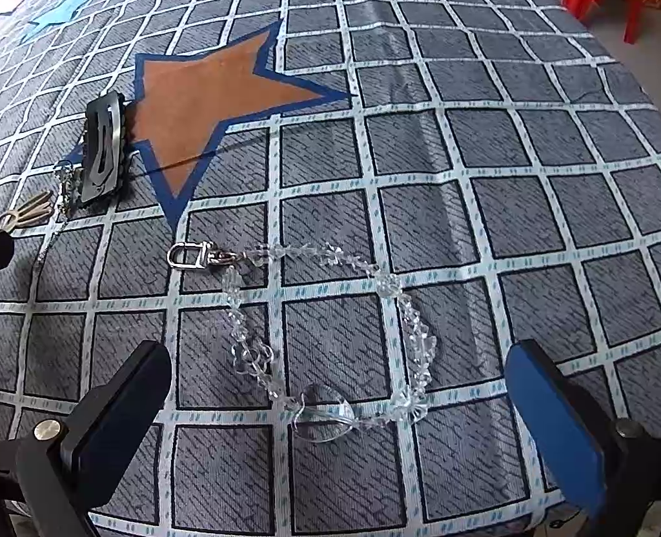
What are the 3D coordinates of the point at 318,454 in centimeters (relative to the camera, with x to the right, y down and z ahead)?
(-0.4, 5.9, 11.6)

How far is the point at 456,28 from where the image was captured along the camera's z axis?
0.699 ft

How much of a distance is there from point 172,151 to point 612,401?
0.22m

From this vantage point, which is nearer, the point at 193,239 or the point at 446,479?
the point at 446,479

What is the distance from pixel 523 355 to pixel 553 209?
0.269 feet

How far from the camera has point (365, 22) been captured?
21.8cm

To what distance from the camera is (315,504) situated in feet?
0.35

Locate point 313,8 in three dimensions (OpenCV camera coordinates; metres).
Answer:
(-0.013, -0.179, 0.233)

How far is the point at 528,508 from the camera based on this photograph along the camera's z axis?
0.10 metres

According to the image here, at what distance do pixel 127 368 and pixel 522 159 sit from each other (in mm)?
173

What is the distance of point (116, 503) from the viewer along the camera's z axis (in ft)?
0.35

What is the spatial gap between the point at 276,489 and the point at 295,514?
0.01 metres

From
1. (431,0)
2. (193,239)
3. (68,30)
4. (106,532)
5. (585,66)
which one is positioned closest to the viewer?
(106,532)

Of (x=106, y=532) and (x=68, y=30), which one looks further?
(x=68, y=30)

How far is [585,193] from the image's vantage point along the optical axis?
0.491 ft

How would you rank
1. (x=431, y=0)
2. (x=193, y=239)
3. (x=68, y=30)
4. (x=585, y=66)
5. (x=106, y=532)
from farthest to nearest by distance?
(x=68, y=30) > (x=431, y=0) > (x=585, y=66) > (x=193, y=239) > (x=106, y=532)

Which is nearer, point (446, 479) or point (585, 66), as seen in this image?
point (446, 479)

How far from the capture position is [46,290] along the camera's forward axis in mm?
147

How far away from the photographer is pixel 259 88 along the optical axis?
192mm

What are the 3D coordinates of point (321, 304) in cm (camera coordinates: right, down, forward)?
(-0.3, 1.3, 13.8)

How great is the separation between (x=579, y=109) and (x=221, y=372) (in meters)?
0.22

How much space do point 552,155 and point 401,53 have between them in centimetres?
10.3

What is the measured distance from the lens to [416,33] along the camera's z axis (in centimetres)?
20.7
